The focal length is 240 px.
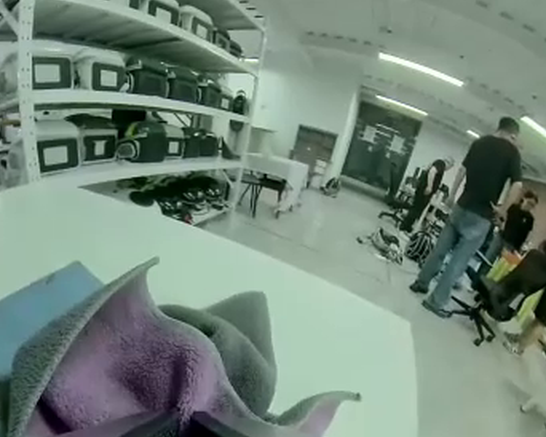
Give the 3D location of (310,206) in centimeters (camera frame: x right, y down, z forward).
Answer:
(60.6, -19.9, 418.8)

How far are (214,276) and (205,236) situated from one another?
91mm

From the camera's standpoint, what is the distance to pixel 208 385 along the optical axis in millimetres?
91

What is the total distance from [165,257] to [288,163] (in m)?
2.823

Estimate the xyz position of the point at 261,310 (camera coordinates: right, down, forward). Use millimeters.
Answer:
(-8, 77, 198)

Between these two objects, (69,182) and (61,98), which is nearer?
(61,98)

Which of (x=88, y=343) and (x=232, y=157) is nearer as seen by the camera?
(x=88, y=343)

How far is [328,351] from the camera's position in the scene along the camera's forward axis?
7.73 inches

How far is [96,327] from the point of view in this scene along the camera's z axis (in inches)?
3.36

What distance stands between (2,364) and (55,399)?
0.083m

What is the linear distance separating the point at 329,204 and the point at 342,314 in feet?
15.174

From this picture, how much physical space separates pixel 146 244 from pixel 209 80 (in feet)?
6.389

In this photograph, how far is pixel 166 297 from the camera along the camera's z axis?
0.634 ft

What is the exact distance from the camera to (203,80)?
69.30 inches

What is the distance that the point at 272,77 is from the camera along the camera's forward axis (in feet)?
18.314

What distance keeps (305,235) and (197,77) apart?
6.331ft

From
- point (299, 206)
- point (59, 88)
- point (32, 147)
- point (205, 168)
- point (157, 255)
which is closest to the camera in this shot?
point (157, 255)

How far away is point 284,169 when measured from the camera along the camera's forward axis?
2976 mm

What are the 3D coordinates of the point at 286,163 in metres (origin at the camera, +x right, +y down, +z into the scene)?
(0.164, -0.632, 2.964)

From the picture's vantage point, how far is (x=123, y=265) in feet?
0.713

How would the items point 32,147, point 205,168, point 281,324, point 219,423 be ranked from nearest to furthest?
1. point 219,423
2. point 281,324
3. point 32,147
4. point 205,168

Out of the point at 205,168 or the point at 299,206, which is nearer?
the point at 205,168

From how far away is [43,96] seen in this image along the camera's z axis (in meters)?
0.651
